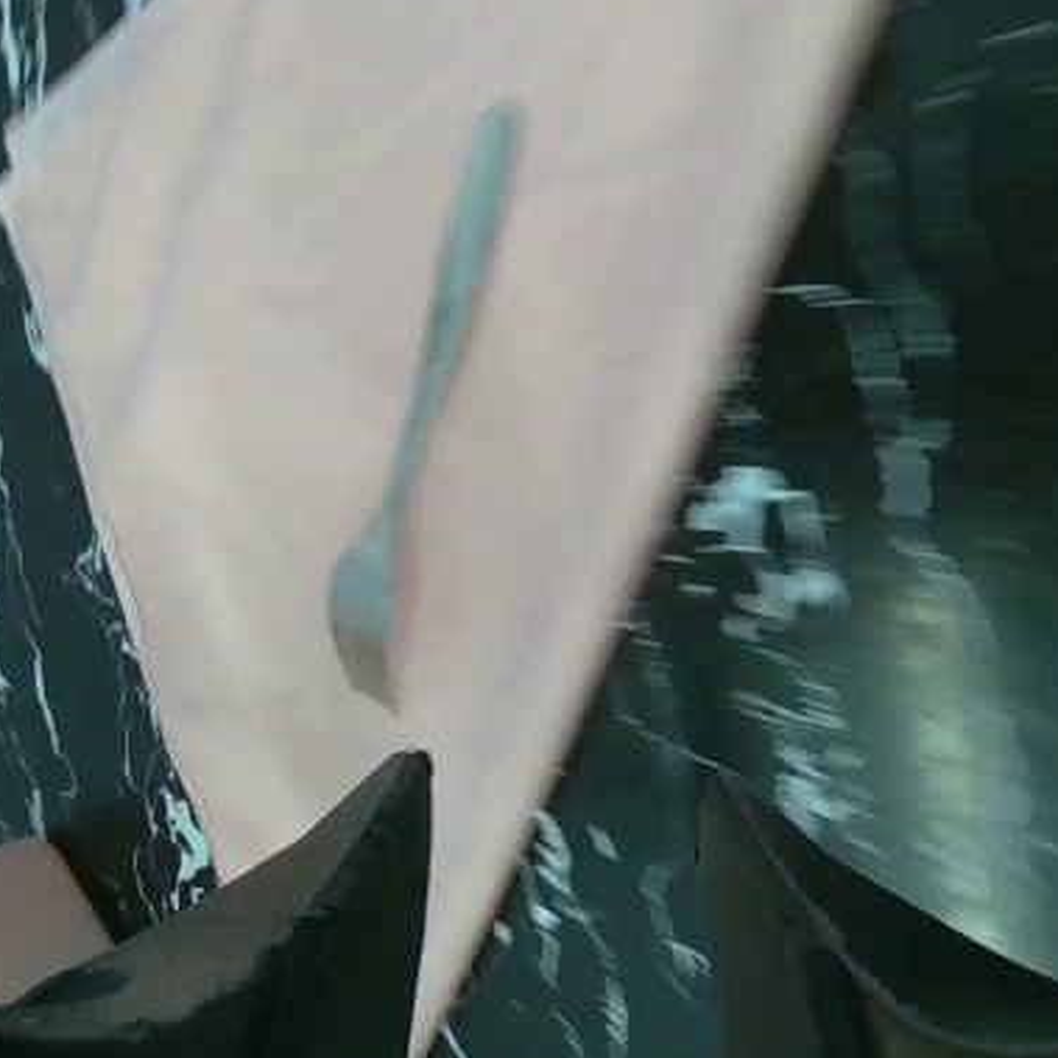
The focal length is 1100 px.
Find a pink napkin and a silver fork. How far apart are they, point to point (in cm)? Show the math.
Pink napkin: at (221, 202), depth ≈ 37.4 cm
Silver fork: at (358, 598), depth ≈ 37.5 cm
Gap in the image plane ≈ 14.5 cm
Depth gap = 37.5 - 37.4 = 0.1 cm
Total distance = √(gap in the image plane² + depth gap²) = √(14.5² + 0.1²) = 14.5 cm
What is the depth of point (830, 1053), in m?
0.08
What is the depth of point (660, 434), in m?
0.29
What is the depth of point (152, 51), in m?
0.38
